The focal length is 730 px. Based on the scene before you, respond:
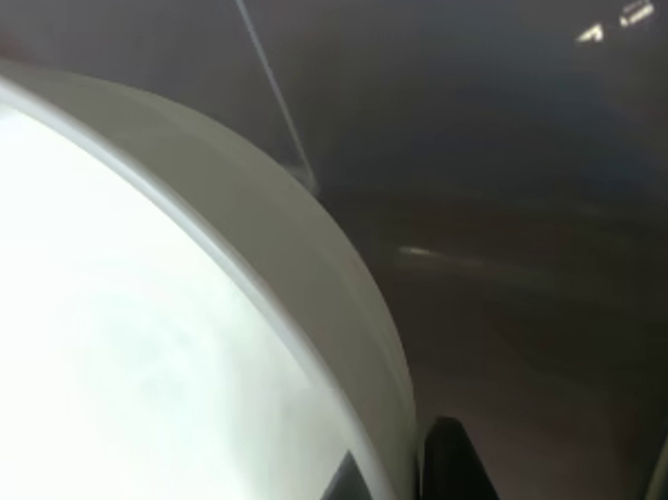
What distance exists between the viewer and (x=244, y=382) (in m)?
0.119

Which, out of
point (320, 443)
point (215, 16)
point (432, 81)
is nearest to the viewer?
point (320, 443)

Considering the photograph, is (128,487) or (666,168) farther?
(666,168)

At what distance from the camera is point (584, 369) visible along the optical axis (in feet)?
0.614

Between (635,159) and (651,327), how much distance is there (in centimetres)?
4.9

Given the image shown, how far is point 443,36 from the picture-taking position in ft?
0.758

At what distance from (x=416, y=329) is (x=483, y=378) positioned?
0.023 meters

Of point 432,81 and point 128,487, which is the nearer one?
point 128,487

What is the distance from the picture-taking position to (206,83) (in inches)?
9.86

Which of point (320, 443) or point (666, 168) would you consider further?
point (666, 168)

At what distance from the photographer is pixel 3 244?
0.124 metres

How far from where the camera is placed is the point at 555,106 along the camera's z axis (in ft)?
0.698

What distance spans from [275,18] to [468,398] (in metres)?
0.145

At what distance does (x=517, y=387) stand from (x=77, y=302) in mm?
116

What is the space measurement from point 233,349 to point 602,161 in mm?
133

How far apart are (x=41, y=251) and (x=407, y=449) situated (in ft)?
0.231

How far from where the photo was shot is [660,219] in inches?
7.62

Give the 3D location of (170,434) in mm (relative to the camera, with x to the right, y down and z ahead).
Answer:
(-27, 31, 126)

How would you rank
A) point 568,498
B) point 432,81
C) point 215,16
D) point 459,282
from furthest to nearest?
point 215,16 > point 432,81 > point 459,282 > point 568,498

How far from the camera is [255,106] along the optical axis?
0.242 m

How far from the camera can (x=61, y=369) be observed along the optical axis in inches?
5.04

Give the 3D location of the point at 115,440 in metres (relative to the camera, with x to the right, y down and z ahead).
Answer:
(-0.037, 0.032, 0.129)

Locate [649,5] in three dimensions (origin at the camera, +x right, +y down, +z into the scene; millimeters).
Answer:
(99, -77, 215)
